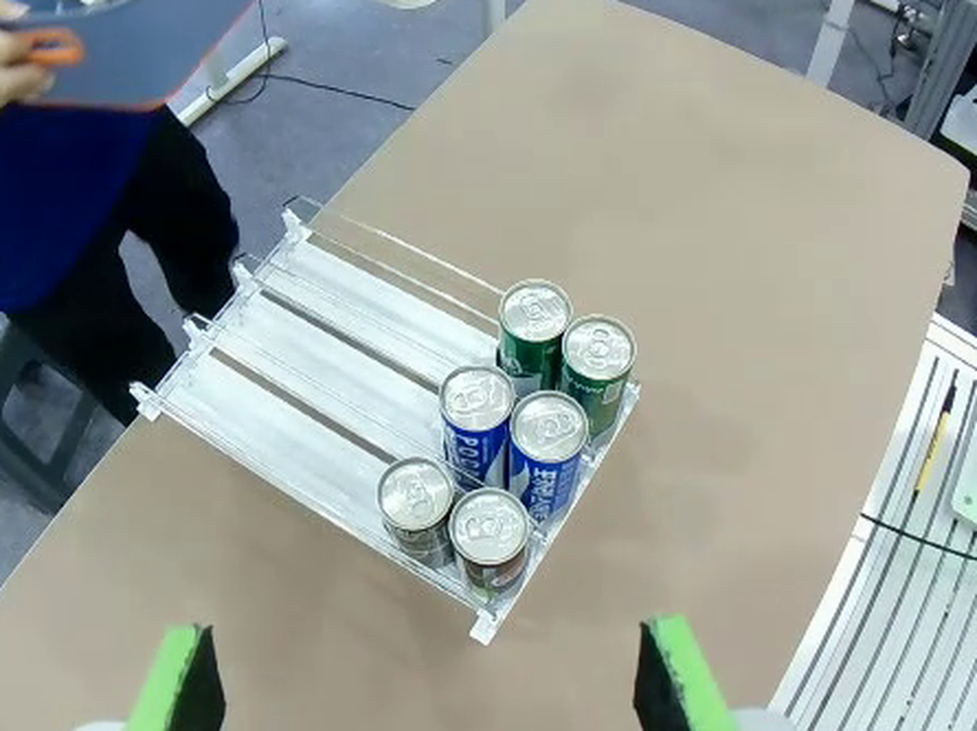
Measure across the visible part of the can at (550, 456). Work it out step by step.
Actual size ≈ 4.4 cm
Endpoints: (512, 456), (580, 456)
Apparent size = 580 - 512 = 68 px
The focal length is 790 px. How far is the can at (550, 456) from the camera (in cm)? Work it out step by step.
Distance from the camera = focal length * actual size / apparent size = 790 * 4.4 / 68 = 51.1 cm
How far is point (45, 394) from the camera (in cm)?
172.0
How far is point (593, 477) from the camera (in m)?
0.644
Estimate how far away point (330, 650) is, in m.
0.598
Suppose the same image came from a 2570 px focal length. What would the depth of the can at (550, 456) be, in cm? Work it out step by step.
Distance from the camera = focal length * actual size / apparent size = 2570 * 4.4 / 68 = 166.3 cm
